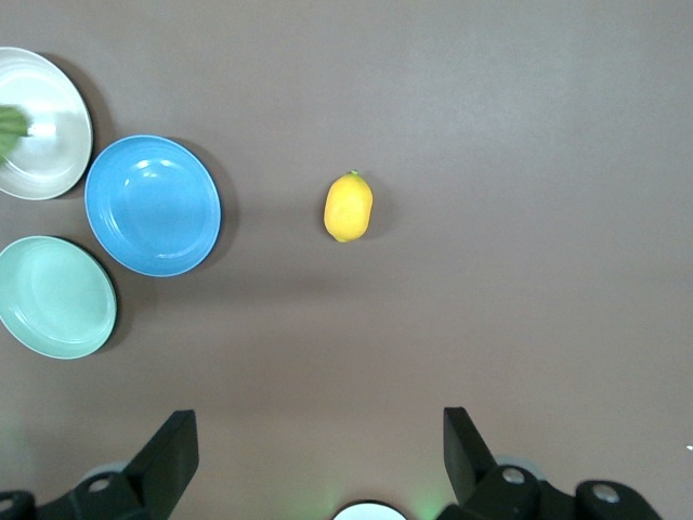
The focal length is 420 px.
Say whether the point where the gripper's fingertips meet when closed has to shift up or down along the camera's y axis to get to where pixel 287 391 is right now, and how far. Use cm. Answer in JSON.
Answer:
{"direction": "down", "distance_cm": 14.8}

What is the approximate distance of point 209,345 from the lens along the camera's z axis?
66.3 centimetres

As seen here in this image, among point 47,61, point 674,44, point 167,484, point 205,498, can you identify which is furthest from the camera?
point 205,498

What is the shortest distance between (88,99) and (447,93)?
0.496m

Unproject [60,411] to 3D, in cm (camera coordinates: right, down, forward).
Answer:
(-50.7, 26.2, 72.7)

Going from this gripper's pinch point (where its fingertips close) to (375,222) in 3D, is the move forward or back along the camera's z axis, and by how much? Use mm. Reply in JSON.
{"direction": "forward", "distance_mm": 423}

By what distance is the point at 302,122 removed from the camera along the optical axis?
56.2cm

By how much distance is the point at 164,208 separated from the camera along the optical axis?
60.5cm

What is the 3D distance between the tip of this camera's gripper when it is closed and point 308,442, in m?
0.580

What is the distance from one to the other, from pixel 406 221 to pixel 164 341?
428mm

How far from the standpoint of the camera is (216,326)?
653mm

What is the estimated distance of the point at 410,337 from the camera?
2.047 feet

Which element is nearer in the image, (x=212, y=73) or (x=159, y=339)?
(x=212, y=73)

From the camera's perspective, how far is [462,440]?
0.124 m

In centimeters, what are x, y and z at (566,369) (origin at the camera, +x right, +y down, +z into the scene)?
(32.0, 15.9, 61.1)

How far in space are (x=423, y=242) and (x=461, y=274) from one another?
71mm

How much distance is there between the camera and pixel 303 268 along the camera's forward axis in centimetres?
61.4

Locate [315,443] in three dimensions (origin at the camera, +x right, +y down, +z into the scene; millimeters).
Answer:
(-55, 300, 689)

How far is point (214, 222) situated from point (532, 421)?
0.560 m

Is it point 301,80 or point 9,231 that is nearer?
point 301,80

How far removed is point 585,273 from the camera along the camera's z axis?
1.880 feet

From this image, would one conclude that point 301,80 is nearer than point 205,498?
Yes

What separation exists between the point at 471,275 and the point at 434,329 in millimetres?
97

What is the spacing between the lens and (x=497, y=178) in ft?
1.816

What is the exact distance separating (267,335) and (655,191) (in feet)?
1.875

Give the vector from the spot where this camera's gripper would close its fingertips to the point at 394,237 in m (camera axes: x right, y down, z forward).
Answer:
(0.075, -0.093, 0.425)

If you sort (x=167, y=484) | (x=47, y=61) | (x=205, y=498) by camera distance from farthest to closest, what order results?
(x=205, y=498) > (x=47, y=61) > (x=167, y=484)
